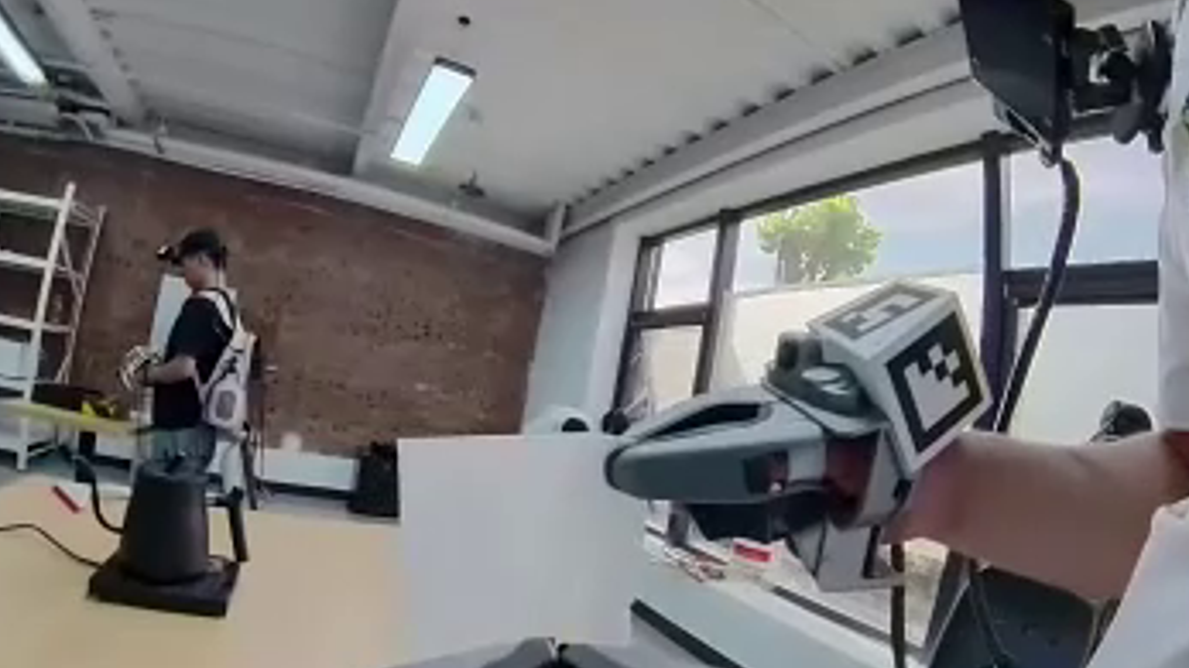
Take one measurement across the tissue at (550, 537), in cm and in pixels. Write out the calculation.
Actual size ≈ 12.1 cm
Endpoints: (402, 547), (641, 531)
Apparent size = √((641 - 402)² + (547 - 531)²) = 240 px
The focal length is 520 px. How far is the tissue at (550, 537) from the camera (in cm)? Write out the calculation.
Distance from the camera = focal length × actual size / apparent size = 520 × 12.1 / 240 = 26.2 cm
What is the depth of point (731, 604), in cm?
235.4
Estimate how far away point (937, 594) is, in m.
1.739
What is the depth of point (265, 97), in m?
3.035
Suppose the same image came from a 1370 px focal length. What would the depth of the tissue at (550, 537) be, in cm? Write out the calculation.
Distance from the camera = focal length × actual size / apparent size = 1370 × 12.1 / 240 = 69.1 cm
